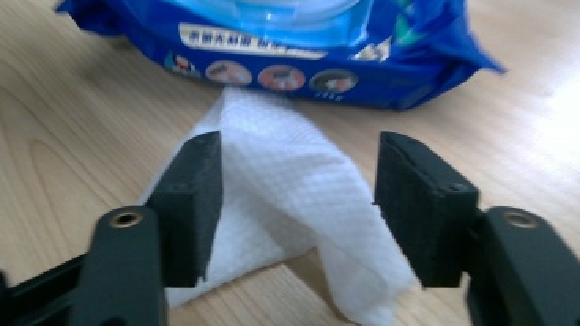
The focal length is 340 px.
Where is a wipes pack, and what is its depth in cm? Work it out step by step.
Location: (331, 24)
Endpoints: (84, 29), (467, 29)
Span in the image = 467 − 84 = 383 px
Real span ≈ 19.3 cm
Depth = focal length × real span ÷ span in the image = 340 × 19.3 ÷ 383 = 17.1 cm
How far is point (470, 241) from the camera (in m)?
0.069
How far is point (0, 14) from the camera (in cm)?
21.7
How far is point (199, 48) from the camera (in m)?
0.143
